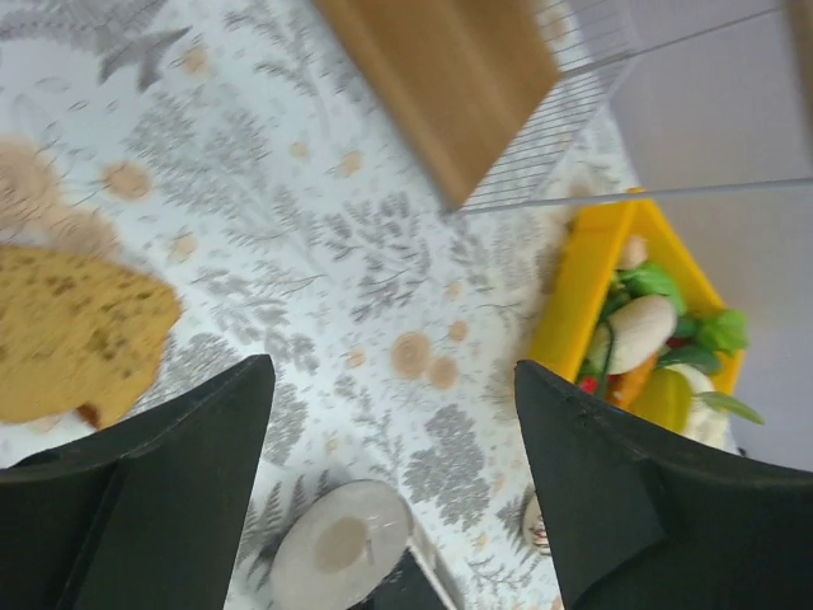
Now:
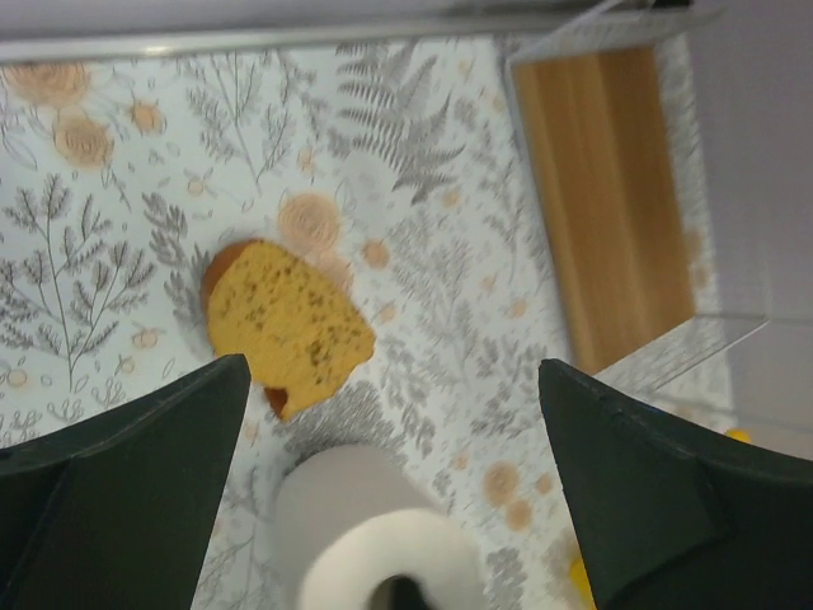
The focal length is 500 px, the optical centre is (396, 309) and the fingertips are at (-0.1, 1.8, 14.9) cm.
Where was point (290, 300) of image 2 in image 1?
[24, 303]
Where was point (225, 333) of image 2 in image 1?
out of view
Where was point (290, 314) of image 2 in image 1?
[35, 319]
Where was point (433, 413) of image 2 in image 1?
[301, 325]
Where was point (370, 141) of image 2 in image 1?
[22, 24]
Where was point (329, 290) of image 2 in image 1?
[73, 263]
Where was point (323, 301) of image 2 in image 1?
[74, 281]
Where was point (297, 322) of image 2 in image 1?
[53, 322]
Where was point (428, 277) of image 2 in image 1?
[216, 177]
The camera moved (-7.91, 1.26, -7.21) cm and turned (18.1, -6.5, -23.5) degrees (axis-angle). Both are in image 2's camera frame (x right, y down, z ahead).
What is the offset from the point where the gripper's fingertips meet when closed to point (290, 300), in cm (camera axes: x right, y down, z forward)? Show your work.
Match in image 1: (24, 303)
Lens distortion: small
Corrected for the turn = (24, 303) rotated by (-18.1, 6.5, 23.5) degrees = (104, 326)
Disparity in x = 104 − 290 = -186 px
Pixels from centre = 104 − 396 = -292 px
Depth = (focal length × move right − pixels from centre × move ahead) / disparity = (500 × (-7.91) − (-292) × (-7.21)) / (-186) = (-3955 − 2105.32) / (-186) = -6060.32 / (-186) = 32.6 cm
Right of the camera = (x − centre x) × depth / focal length = (290 − 396) × 32.6 / 500 = -6.9 cm
Down from the camera = (y − centre y) × depth / focal length = (300 − 309) × 32.6 / 500 = -0.6 cm
Offset = (right, down, depth) − fingertips = (-6.9, -0.6, 32.6) − (-0.1, 1.8, 14.9) = (-6.8, -2.4, 17.7) cm
If I closed now, would that point be between the fingertips? no
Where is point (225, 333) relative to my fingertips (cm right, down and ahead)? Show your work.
Match in image 1: out of view, so can't triangulate
Depth by eye ≈ 30.3 cm
Right of the camera = (x − centre x) × depth / focal length = (225 − 396) × 30.3 / 500 = -10.4 cm
Down from the camera = (y − centre y) × depth / focal length = (333 − 309) × 30.3 / 500 = 1.5 cm
Offset = (right, down, depth) − fingertips = (-10.4, 1.5, 30.3) − (-0.1, 1.8, 14.9) = (-10.3, -0.3, 15.4) cm
If I closed now, would that point be between the fingertips? no
